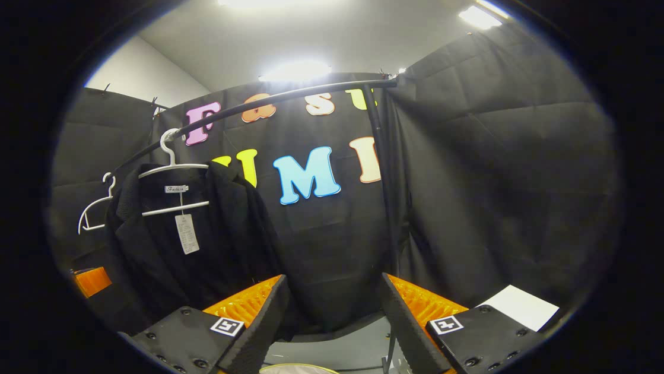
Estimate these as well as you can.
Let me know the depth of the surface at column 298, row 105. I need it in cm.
~110.3 centimetres.
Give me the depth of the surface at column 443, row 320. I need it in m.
~0.057 metres.
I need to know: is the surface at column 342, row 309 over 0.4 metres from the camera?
Yes.
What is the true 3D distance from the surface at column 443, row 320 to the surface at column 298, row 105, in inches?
~49.9 inches.
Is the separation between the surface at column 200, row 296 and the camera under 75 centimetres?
Yes.
